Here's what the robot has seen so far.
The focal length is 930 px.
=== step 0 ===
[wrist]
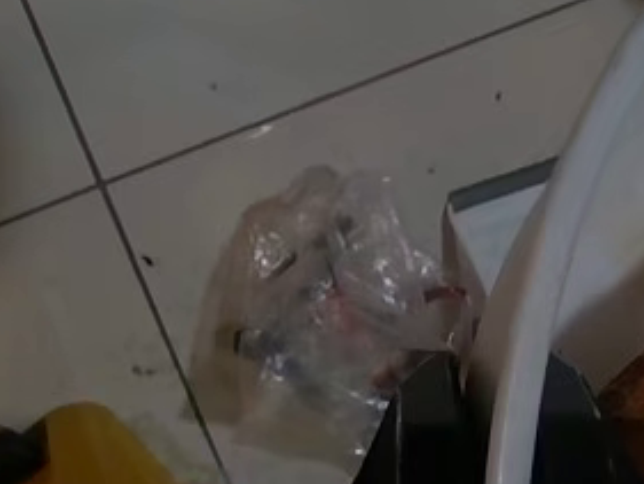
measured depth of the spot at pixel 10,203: 62.8 cm
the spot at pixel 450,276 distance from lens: 71.9 cm
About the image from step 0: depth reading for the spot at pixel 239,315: 68.6 cm
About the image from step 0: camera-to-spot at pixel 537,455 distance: 7.9 cm
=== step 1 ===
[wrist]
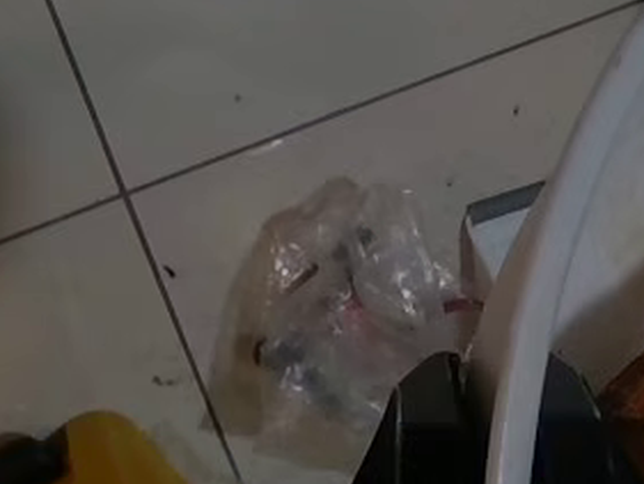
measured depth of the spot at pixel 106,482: 58.0 cm
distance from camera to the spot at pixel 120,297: 66.2 cm
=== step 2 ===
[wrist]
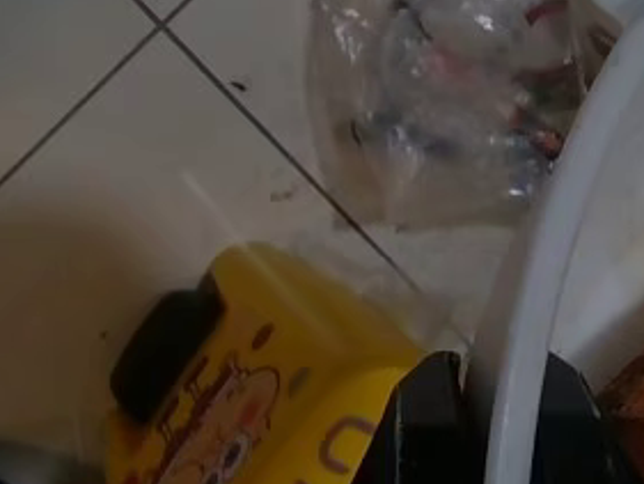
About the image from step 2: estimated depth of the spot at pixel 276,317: 51.4 cm
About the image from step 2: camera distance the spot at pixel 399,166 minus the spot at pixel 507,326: 54.2 cm
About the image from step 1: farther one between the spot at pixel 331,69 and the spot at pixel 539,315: The spot at pixel 331,69
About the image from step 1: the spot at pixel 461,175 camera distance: 72.1 cm
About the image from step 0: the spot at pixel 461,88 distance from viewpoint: 70.9 cm
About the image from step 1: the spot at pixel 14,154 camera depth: 61.7 cm
